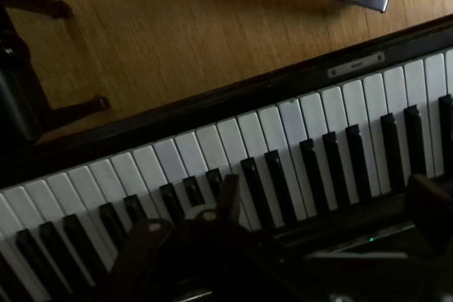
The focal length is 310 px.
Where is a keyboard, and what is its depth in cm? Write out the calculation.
Position in the image: (403, 106)
Opposite edges: (241, 82), (283, 232)
Size in pixels = sqrt((283 - 241)**2 + (232 - 82)**2) = 156 px
True size ~ 18.7 cm
Distance from the camera = focal length * true size / size in pixels = 310 * 18.7 / 156 = 37.2 cm
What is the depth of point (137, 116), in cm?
36.6
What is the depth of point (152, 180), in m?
0.34
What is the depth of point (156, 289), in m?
0.08
